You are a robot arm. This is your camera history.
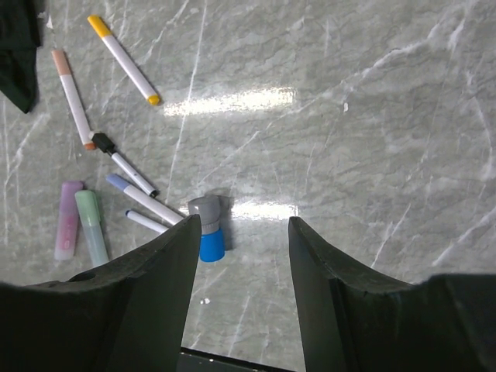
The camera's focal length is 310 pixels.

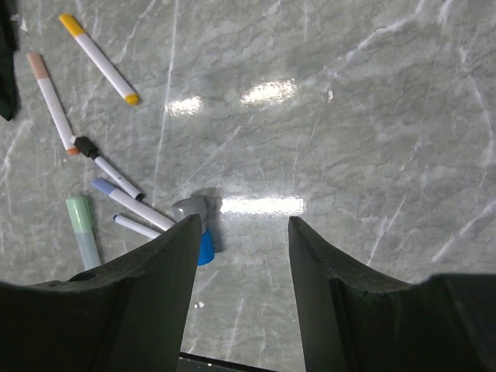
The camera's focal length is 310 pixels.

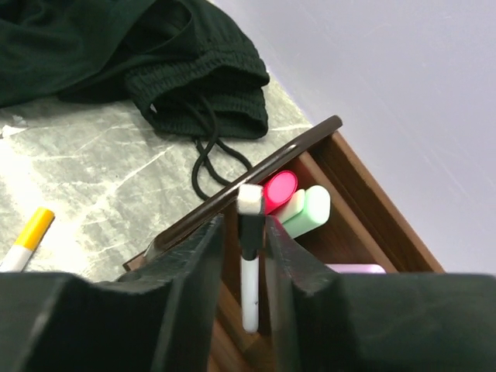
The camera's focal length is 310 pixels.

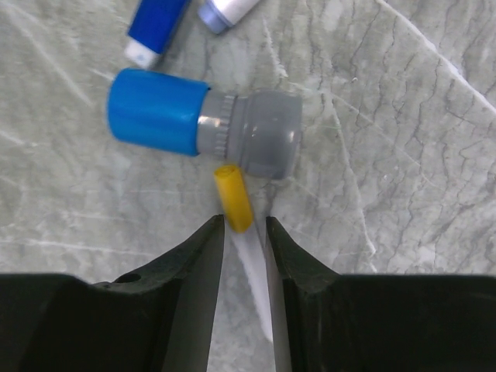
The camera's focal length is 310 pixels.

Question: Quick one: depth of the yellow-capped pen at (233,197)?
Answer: 13.5 centimetres

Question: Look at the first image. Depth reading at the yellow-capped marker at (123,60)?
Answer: 32.6 centimetres

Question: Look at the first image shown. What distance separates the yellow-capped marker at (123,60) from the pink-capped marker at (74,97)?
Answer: 9.0 centimetres

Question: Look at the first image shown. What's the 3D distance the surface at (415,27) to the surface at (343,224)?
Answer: 17.2 centimetres

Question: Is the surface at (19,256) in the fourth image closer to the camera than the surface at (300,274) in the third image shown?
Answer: nope

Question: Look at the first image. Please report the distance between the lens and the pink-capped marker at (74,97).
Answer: 36.5 centimetres

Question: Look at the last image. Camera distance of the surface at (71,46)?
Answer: 11.5 centimetres

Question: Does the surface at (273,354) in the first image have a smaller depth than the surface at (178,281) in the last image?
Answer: nope

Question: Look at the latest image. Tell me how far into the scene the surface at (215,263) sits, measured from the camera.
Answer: 12.4 centimetres

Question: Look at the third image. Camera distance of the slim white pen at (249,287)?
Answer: 13.8 centimetres

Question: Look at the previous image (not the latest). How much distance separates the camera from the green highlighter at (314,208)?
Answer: 16.7 centimetres

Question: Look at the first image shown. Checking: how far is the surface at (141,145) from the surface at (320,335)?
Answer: 32.2 centimetres

